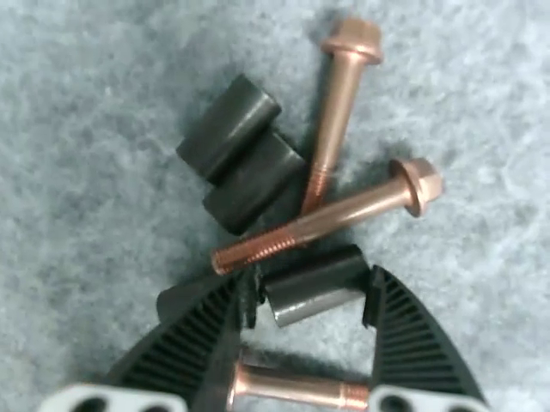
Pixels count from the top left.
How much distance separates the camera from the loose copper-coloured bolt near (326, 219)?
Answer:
Maybe 122 millimetres.
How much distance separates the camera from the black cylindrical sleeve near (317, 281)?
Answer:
Maybe 126 millimetres.
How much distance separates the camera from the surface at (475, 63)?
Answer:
Maybe 125 millimetres.
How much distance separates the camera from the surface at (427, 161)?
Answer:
Maybe 120 millimetres.
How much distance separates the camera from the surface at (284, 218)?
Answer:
Maybe 137 millimetres.
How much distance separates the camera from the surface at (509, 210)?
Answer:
Maybe 128 millimetres.
